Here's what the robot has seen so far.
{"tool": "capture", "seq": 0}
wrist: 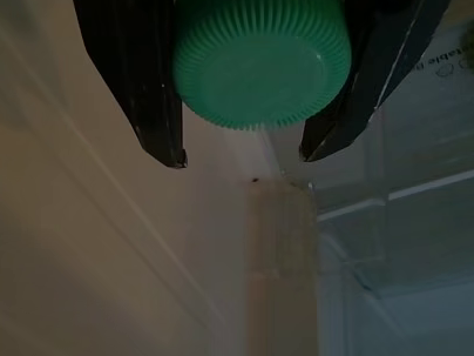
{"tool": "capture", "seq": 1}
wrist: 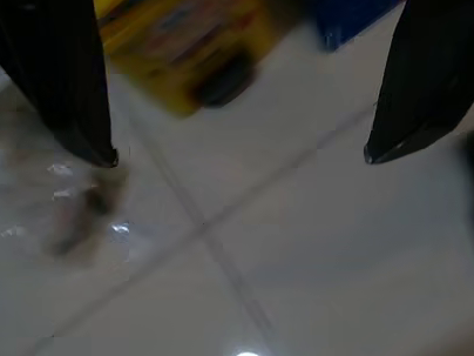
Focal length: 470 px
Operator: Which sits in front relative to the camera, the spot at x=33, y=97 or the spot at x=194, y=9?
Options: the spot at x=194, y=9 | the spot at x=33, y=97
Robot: the spot at x=33, y=97
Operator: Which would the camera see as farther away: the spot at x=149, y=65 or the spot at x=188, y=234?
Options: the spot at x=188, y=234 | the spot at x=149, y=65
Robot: the spot at x=188, y=234
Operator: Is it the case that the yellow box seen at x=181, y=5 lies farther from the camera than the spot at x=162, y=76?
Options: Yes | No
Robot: No
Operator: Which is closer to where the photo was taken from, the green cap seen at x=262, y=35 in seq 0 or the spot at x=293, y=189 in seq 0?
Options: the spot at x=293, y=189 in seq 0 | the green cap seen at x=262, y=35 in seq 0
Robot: the green cap seen at x=262, y=35 in seq 0
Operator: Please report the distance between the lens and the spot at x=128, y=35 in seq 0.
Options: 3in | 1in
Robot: 3in
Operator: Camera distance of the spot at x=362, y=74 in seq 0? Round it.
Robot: 3in.
